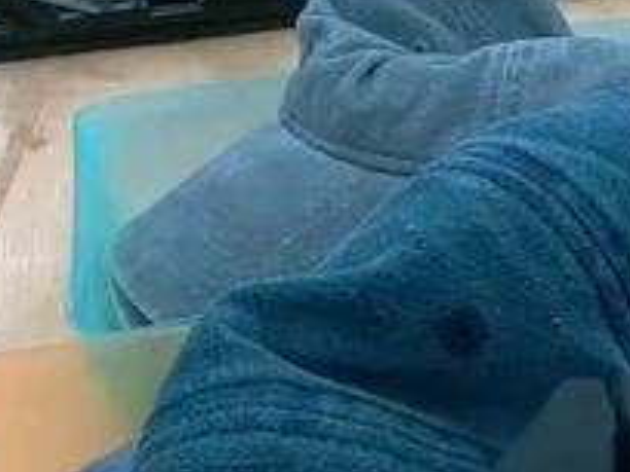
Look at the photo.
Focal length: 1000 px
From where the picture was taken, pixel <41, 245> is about forty-eight centimetres away.
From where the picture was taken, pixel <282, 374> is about seventeen centimetres away.
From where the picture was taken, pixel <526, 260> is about sixteen centimetres away.
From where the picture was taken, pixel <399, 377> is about seventeen centimetres away.
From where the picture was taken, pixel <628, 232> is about sixteen centimetres away.
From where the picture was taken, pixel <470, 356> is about sixteen centimetres away.
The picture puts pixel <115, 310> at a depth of thirty-three centimetres.
